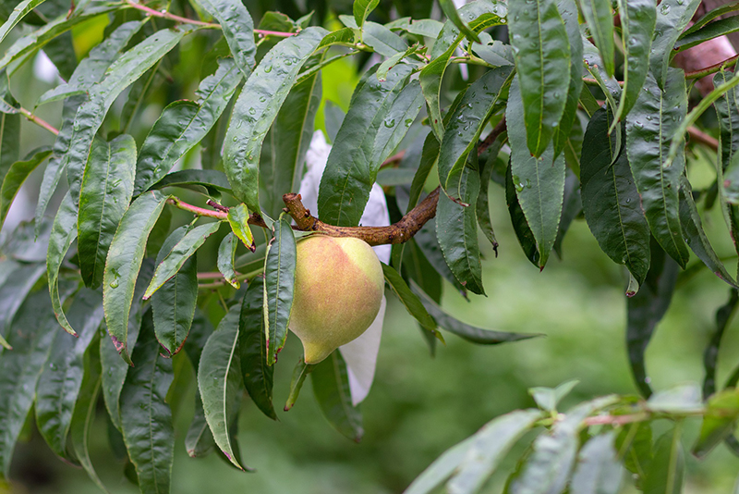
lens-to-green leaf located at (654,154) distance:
50.3 cm.
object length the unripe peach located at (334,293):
7.1 cm.
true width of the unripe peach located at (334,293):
4.8 cm.
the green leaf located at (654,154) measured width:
2.8 cm.
